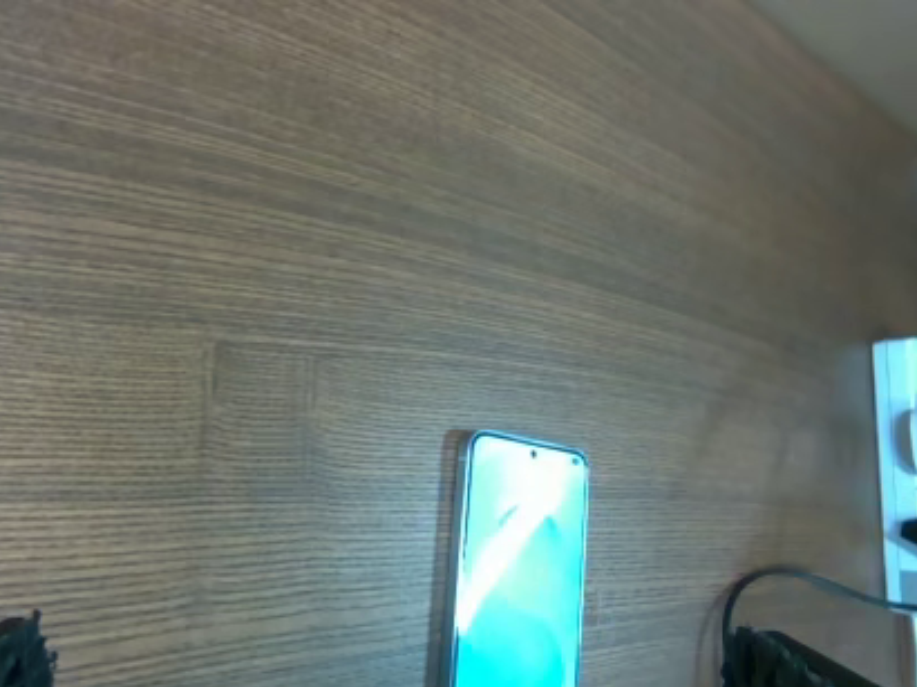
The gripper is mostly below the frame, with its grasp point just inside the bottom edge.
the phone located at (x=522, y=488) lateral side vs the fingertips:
right
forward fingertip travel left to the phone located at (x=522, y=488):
0.177 m
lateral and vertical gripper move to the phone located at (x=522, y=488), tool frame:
right by 0.049 m, then down by 0.087 m
